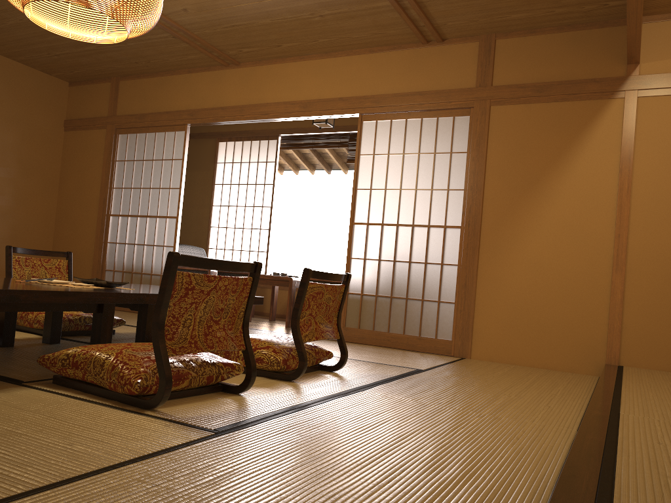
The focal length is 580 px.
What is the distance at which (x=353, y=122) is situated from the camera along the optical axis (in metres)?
6.85

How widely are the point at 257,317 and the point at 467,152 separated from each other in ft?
10.8

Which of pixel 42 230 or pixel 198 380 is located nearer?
pixel 198 380

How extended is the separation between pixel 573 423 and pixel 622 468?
0.98 m

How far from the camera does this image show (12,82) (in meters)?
6.05

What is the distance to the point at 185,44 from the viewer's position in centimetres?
521

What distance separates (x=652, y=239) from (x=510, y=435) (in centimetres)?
250

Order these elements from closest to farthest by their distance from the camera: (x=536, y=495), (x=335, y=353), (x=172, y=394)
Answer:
(x=536, y=495) < (x=172, y=394) < (x=335, y=353)

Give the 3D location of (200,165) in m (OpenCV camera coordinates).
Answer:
(-1.82, -1.32, 7.87)

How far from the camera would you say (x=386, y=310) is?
281 inches

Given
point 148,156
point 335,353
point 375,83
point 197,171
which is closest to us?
point 335,353

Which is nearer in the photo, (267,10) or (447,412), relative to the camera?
(447,412)

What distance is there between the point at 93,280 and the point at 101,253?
3410 mm

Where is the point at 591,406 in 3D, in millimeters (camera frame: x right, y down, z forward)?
(997, 559, 2265)

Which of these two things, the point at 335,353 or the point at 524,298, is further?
the point at 524,298

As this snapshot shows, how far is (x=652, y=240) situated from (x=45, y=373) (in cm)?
370

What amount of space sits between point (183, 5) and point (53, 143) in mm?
2942

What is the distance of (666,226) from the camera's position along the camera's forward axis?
387cm

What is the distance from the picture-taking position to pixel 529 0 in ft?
12.9

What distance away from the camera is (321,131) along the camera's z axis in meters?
7.04

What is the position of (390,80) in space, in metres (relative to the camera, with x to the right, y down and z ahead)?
(0.46, -1.53, 4.84)

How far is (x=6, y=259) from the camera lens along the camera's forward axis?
3911mm

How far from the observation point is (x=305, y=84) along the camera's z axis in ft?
17.1
